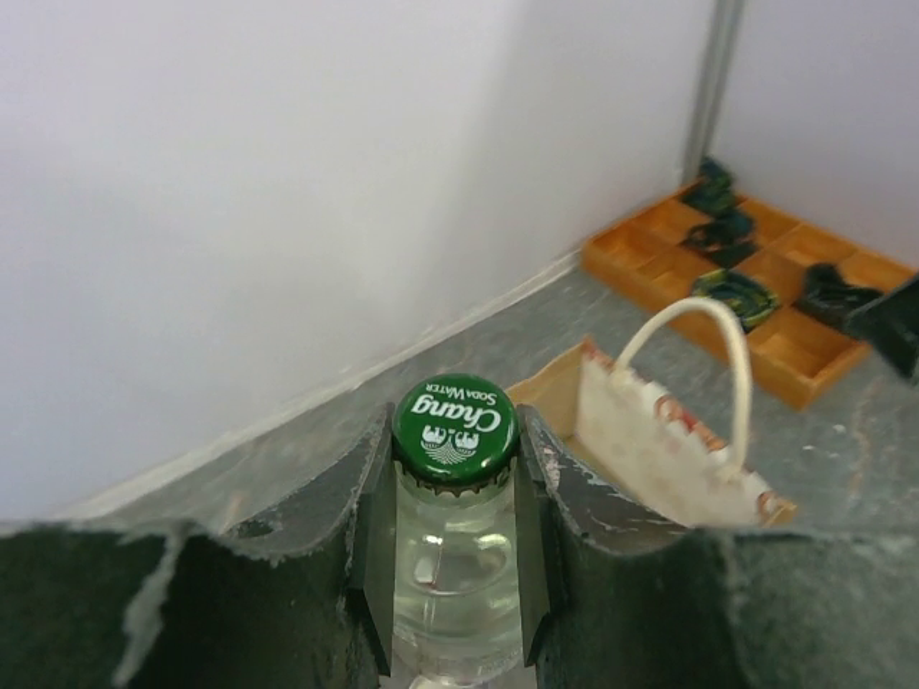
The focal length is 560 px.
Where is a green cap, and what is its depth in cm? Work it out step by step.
Location: (454, 424)
Edge pixels: (394, 432), (519, 432)
Size in pixels = 519 - 394 = 125 px
Physical size ≈ 2.6 cm
Depth = focal length * physical size / size in pixels = 560 * 2.6 / 125 = 11.6 cm
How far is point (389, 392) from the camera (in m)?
0.687
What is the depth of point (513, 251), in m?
0.744
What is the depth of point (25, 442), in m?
0.528
